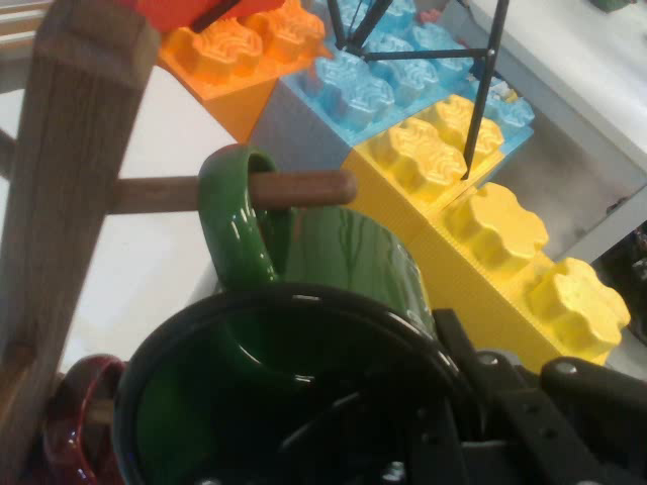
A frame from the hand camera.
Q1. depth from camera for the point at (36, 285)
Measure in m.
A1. 0.167

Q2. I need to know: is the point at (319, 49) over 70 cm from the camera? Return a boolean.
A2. True

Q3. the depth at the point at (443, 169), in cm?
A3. 93.5

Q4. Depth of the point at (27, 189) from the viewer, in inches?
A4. 5.6

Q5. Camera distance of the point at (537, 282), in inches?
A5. 35.6

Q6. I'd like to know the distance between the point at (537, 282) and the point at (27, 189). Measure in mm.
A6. 855

